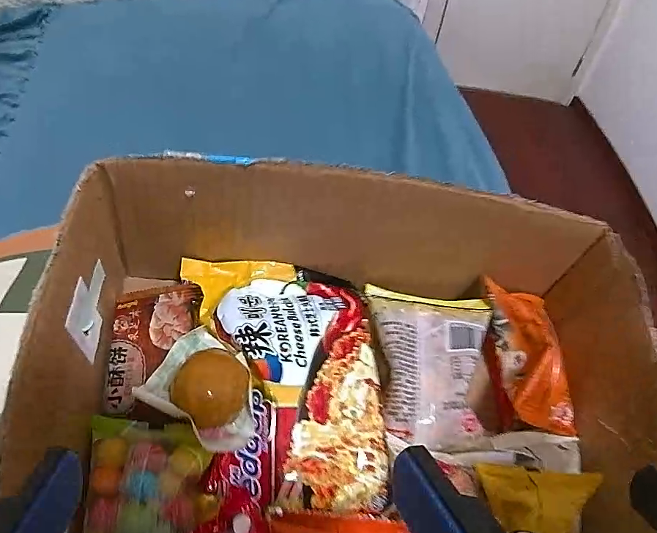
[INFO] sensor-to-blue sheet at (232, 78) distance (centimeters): 92.8
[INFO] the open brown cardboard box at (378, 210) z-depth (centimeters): 25.1
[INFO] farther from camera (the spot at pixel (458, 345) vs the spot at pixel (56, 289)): spot at pixel (458, 345)
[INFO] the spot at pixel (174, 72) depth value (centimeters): 92.6
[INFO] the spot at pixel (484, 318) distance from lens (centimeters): 28.9
